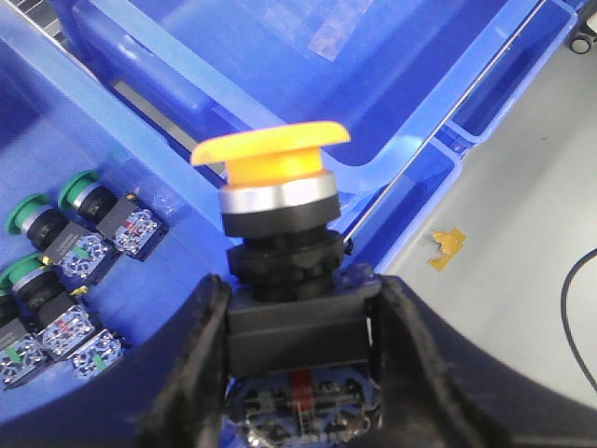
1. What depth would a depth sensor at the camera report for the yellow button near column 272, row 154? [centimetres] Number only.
10.6
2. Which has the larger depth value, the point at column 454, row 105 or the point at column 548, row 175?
point at column 548, row 175
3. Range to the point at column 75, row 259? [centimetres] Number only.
33.9
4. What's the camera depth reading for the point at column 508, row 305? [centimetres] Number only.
108.8
